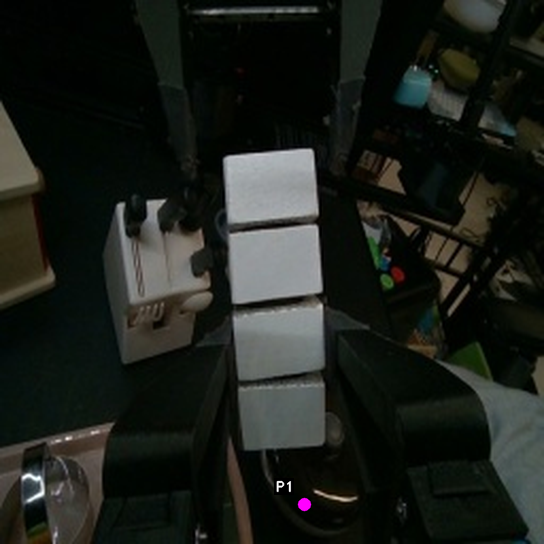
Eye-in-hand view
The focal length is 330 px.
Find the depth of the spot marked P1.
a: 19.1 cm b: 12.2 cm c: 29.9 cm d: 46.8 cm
c
